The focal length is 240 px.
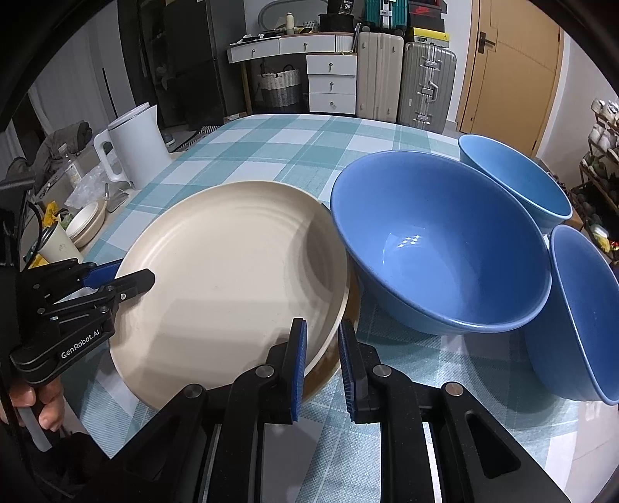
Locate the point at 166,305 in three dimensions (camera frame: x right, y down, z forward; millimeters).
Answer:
(-126, 32, 162)

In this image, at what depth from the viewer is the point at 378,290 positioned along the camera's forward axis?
130mm

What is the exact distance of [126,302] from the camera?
0.506 feet

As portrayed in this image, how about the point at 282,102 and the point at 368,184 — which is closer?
the point at 368,184

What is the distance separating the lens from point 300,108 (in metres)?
1.816

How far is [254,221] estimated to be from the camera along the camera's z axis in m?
0.204

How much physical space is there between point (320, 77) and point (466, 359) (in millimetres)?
2081

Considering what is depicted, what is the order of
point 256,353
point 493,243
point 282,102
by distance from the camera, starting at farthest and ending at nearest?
point 282,102
point 493,243
point 256,353

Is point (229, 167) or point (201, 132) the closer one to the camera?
point (229, 167)

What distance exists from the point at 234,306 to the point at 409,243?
17.6 centimetres

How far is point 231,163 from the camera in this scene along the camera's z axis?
0.384 meters

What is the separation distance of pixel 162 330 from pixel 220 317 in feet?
0.179

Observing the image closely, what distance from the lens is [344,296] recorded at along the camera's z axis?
0.444 ft

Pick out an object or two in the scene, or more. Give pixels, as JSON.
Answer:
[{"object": "paper cup", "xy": [58, 244]}]

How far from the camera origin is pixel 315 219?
0.188 metres

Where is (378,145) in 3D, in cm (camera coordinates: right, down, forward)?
(11.3, -23.5, 40.8)

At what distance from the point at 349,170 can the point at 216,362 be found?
175 mm

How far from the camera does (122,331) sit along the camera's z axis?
14.0cm
